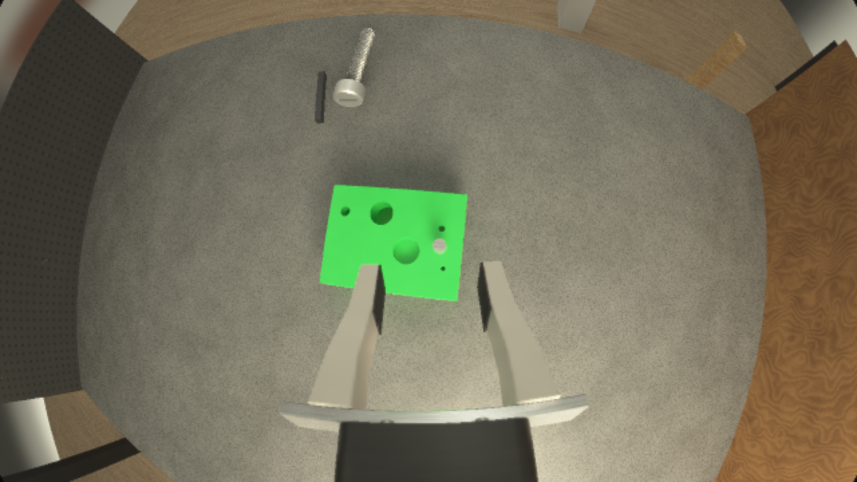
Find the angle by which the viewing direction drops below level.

about 81 degrees

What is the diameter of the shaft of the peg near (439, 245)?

about 1 centimetre

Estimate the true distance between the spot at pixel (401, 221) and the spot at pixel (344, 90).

about 17 centimetres

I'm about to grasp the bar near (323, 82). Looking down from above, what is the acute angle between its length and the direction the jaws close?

about 86 degrees

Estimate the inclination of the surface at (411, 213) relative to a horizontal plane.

about 0 degrees

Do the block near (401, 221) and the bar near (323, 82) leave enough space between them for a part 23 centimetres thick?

nope

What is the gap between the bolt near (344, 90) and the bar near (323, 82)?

about 2 centimetres

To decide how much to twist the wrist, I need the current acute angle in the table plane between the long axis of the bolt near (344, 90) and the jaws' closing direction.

about 81 degrees

